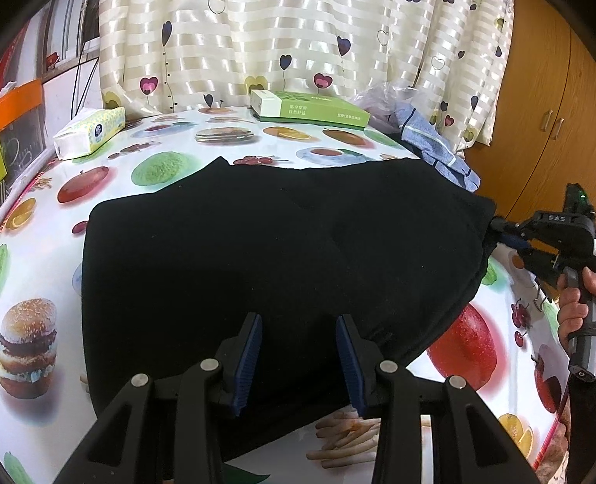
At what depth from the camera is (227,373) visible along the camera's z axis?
0.227 ft

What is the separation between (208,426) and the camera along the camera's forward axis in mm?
47

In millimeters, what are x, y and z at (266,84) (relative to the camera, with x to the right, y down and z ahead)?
(-77, -400, 505)

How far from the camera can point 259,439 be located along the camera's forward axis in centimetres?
8.2

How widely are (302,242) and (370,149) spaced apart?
305 mm

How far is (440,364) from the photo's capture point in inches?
4.92

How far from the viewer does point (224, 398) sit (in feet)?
0.199

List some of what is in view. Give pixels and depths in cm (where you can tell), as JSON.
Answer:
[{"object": "tissue pack", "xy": [90, 132]}, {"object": "fruit-print tablecloth", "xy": [162, 170], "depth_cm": 23.8}, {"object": "wooden cupboard", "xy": [542, 120]}, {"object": "green box", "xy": [309, 108], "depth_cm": 42.0}]

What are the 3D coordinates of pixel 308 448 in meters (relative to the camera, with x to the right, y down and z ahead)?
(0.005, 0.100, 0.084)

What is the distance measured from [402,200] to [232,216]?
0.548 feet

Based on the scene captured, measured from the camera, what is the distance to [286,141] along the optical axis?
0.344 metres

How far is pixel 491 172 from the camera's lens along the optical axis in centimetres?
69.7

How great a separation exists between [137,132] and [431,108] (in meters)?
0.901

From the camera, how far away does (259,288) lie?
0.135m

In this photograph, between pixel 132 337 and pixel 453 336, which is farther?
pixel 453 336

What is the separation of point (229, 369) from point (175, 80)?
57.4 cm

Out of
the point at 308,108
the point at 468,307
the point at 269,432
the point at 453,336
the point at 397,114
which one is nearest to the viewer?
the point at 269,432

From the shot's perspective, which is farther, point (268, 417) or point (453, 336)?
point (453, 336)
